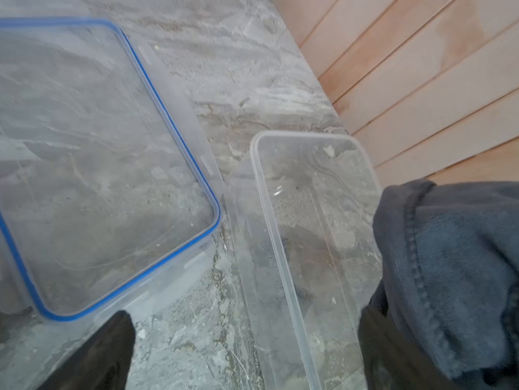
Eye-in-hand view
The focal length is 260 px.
Q: If someone crossed the lid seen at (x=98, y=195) over to the gripper's opposite side, would it move right or left as seen by the camera?
A: Right.
Q: Suppose a robot drags the lid a little to the right. Relative to the image, is that toward the centre or away from the centre?
A: Toward the centre.
Q: If you covered the left half of this photo with your hand, would most of the grey cloth seen at (x=505, y=285) still be visible?
A: Yes.
